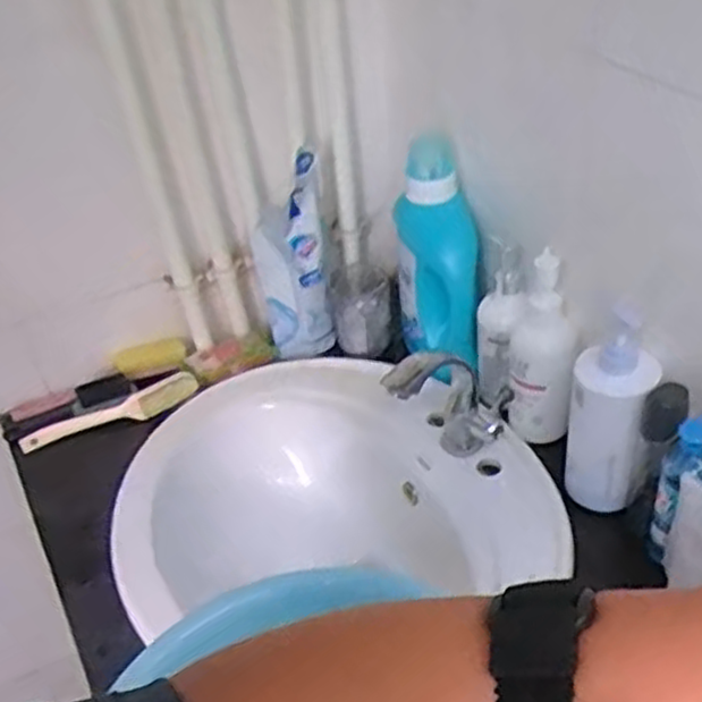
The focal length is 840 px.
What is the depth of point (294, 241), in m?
1.04
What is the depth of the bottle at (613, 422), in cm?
84.3
